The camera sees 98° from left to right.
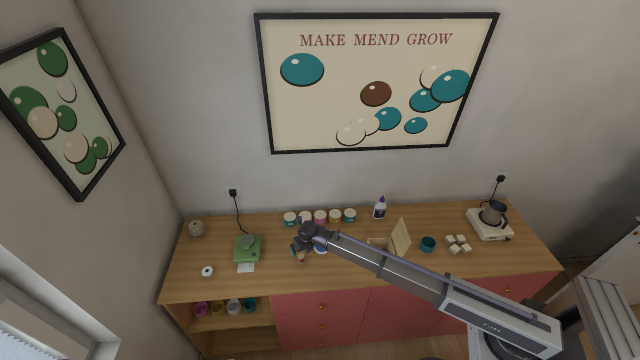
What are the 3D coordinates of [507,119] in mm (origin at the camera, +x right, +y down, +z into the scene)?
(925, -298, 1370)

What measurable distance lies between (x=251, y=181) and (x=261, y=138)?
0.281m

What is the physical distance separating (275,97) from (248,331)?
1.565m

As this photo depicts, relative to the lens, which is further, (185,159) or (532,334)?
(185,159)

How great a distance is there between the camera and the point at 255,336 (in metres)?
1.849

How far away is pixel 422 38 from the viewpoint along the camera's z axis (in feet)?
3.499

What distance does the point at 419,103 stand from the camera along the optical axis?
125.2 centimetres

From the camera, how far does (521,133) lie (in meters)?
1.437

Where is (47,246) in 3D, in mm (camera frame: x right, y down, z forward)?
(-748, 183, 763)

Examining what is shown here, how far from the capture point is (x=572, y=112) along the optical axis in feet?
4.524

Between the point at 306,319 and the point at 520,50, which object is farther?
the point at 306,319

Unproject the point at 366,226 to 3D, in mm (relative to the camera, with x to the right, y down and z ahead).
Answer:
(262, 262, 1565)

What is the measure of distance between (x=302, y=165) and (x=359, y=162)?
30.0cm

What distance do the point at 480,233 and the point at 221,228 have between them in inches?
55.74

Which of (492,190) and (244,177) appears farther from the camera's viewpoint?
(492,190)

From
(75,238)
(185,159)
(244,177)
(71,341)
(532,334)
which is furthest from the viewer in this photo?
(244,177)

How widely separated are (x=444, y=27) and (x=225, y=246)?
4.570 ft

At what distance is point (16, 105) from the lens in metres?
0.685

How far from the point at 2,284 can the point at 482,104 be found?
1803 millimetres

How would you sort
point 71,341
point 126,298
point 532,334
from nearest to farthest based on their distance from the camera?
point 532,334, point 71,341, point 126,298

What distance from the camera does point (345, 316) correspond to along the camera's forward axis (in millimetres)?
1514

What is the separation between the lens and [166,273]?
142.3 cm

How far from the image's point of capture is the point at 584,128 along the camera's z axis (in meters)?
1.454
